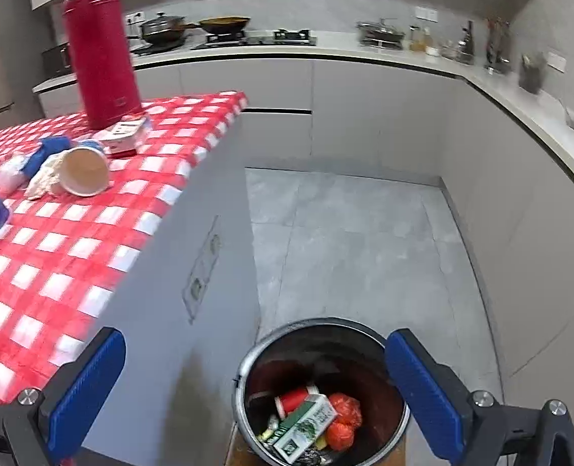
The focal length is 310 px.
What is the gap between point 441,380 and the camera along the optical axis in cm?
7.6

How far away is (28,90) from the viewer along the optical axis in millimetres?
1650

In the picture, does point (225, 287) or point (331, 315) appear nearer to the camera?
point (225, 287)

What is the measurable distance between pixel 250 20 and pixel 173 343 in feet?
7.059

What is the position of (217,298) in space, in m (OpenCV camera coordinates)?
(-0.140, 0.133, 0.610)

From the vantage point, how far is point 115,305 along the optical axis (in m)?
0.251

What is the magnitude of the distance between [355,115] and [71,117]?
146.7 cm

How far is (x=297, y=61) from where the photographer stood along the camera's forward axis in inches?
58.90

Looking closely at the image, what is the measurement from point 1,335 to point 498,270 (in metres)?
1.507

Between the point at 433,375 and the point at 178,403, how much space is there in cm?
48.0

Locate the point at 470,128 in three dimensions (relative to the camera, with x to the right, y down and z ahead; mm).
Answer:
(981, -551, 1375)

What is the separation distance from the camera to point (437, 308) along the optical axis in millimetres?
1236

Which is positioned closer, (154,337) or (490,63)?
(154,337)

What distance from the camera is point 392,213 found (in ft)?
5.577

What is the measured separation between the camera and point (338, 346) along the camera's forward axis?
0.466m

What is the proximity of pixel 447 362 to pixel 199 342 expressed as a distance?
3.295ft

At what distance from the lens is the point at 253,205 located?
174.0 centimetres

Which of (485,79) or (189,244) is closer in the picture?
(189,244)

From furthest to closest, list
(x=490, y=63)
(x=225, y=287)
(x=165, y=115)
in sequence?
1. (x=490, y=63)
2. (x=225, y=287)
3. (x=165, y=115)

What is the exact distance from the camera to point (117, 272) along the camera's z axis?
25.9cm

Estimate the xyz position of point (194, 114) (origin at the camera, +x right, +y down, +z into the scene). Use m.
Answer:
(-0.171, -0.227, 0.544)

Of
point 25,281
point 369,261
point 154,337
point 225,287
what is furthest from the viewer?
point 369,261

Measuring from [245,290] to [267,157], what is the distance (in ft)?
4.150
